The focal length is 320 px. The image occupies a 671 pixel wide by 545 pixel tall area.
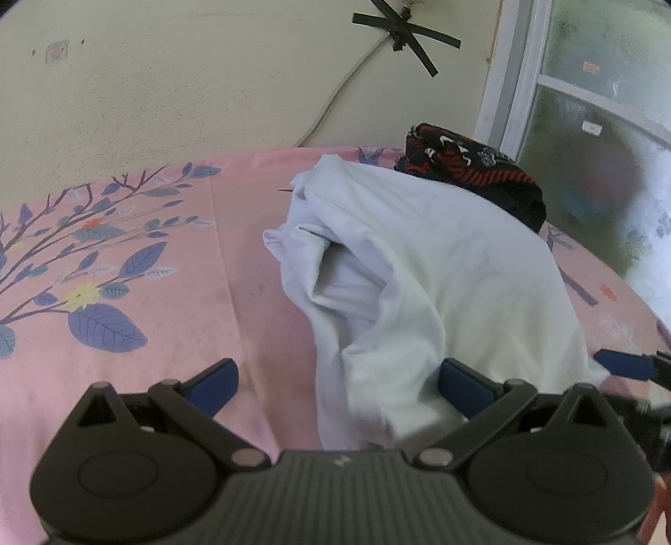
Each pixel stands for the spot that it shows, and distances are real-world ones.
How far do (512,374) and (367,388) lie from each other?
0.087 m

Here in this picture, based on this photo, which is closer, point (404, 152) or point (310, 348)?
point (310, 348)

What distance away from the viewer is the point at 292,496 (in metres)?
0.046

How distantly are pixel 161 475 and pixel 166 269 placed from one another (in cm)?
19.8

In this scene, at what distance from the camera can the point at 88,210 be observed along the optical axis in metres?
0.294

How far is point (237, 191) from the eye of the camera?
357 millimetres

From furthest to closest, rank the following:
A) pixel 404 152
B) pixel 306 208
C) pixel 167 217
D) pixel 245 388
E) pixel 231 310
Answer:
1. pixel 404 152
2. pixel 167 217
3. pixel 231 310
4. pixel 306 208
5. pixel 245 388

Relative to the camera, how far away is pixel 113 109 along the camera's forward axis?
0.299m

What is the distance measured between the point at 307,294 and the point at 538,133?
0.607m

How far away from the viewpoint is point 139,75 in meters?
0.292

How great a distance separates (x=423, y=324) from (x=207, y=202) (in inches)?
11.10

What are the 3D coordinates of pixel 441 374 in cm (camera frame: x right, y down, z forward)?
(4.5, 4.4, 12.7)

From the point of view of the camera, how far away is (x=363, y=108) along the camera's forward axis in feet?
1.551

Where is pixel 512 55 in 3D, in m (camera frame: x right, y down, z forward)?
(0.353, -0.448, 0.460)

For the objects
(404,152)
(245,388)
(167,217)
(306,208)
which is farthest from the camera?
(404,152)

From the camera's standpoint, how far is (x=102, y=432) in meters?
0.055

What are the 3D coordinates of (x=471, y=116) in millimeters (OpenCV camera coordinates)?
(287, -336, 577)

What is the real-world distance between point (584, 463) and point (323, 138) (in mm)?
506

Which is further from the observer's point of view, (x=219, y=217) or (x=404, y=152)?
(x=404, y=152)

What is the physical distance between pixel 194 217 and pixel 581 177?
2.025 feet

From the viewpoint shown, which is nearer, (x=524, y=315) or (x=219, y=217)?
(x=524, y=315)

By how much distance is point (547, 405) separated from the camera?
0.076 metres

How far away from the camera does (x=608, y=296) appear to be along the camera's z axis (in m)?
0.274
